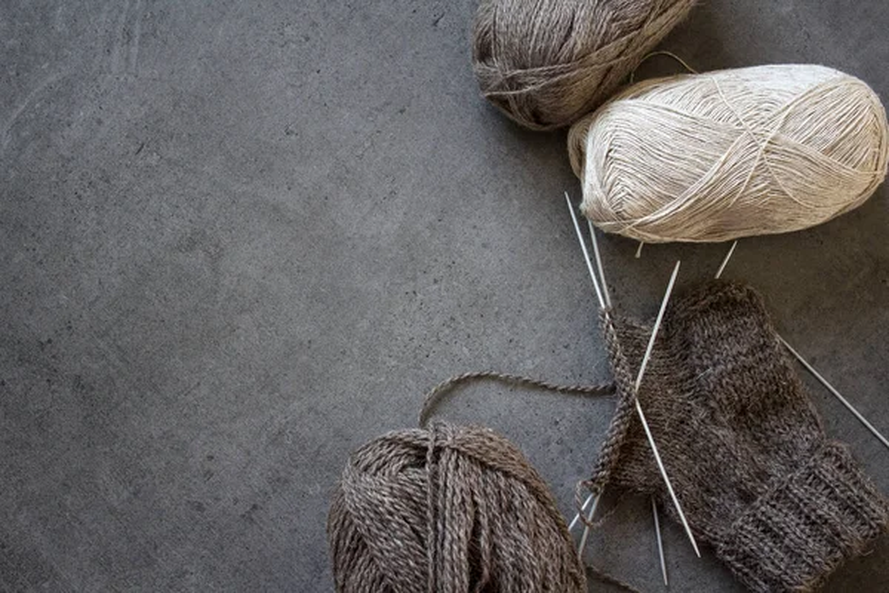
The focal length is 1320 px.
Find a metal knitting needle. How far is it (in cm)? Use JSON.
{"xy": [642, 369], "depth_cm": 68.3}
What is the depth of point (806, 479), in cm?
67.6
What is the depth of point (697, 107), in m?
0.646
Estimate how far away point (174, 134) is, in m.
0.712
